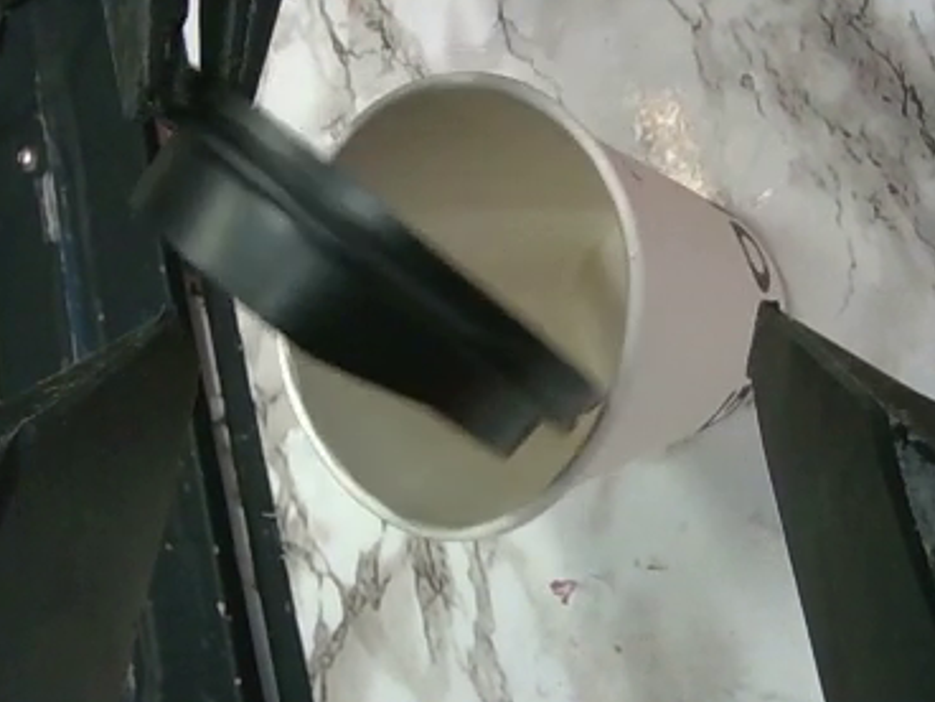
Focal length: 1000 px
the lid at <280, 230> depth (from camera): 13 centimetres
